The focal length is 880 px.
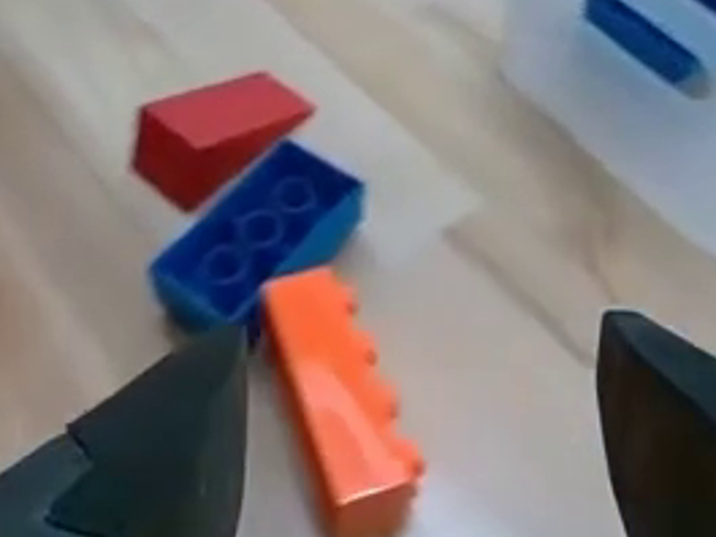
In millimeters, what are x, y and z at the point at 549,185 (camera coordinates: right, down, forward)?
(64, -28, 301)

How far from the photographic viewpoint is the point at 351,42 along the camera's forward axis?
337mm

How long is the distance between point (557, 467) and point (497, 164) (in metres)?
0.108

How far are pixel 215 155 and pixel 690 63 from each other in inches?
5.70

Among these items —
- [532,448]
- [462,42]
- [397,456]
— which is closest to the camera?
[397,456]

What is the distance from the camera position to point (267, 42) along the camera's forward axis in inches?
13.23

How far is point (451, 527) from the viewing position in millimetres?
236

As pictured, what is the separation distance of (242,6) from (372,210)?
11.4cm

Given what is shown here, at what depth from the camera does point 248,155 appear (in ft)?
0.974

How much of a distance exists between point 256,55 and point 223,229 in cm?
9.8

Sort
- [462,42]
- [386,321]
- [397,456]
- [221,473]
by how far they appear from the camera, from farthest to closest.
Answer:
[462,42], [386,321], [397,456], [221,473]

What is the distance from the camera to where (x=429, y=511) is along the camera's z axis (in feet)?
0.782

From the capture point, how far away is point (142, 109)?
0.284m

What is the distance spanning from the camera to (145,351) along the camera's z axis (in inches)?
10.26

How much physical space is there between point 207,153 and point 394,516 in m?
0.125

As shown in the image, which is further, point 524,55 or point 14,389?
point 524,55

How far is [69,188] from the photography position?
0.293 meters

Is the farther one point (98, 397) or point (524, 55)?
point (524, 55)

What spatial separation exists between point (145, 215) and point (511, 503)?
145 millimetres

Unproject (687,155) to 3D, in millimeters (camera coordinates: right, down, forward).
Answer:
(98, -34, 267)

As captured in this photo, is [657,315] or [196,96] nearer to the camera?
[657,315]

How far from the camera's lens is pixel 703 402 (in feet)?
0.263

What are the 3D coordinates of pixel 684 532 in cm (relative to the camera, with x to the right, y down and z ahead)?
(3.0, 2.4, 8.4)
